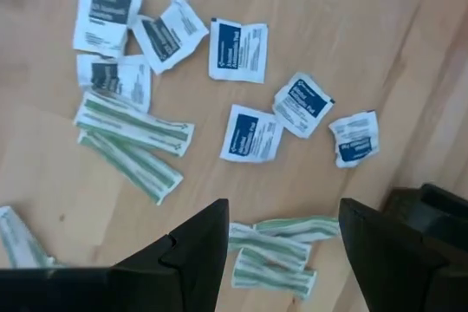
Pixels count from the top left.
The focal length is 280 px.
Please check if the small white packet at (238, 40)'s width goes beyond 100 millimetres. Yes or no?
no
